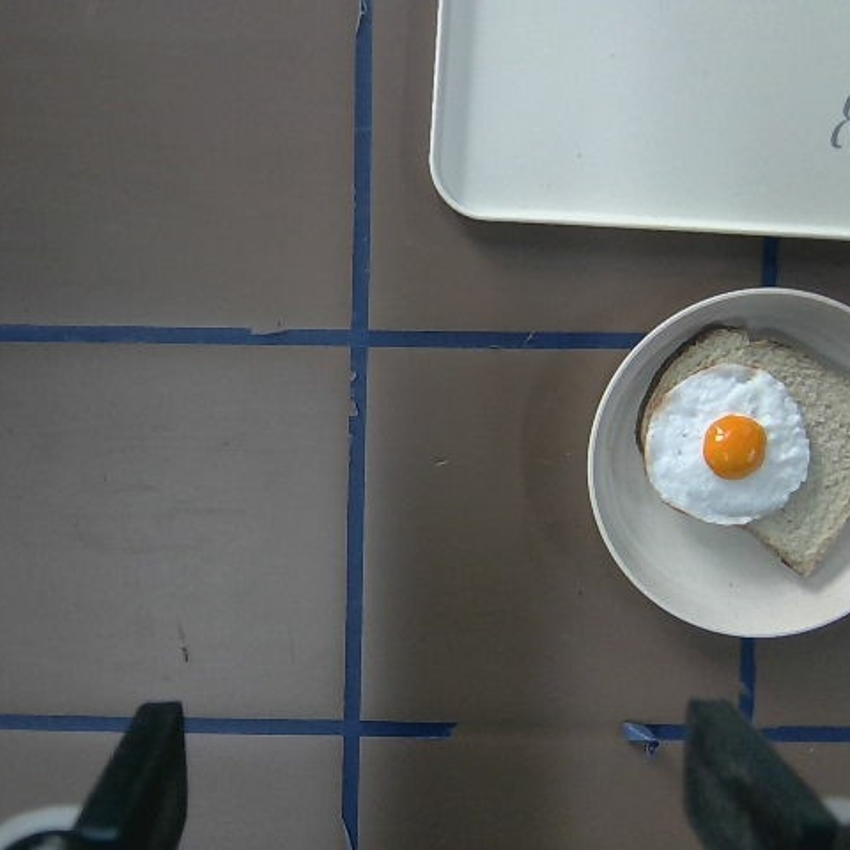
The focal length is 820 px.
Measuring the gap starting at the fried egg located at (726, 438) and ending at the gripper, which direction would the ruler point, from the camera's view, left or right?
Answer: left
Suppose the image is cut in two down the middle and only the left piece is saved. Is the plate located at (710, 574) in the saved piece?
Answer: no
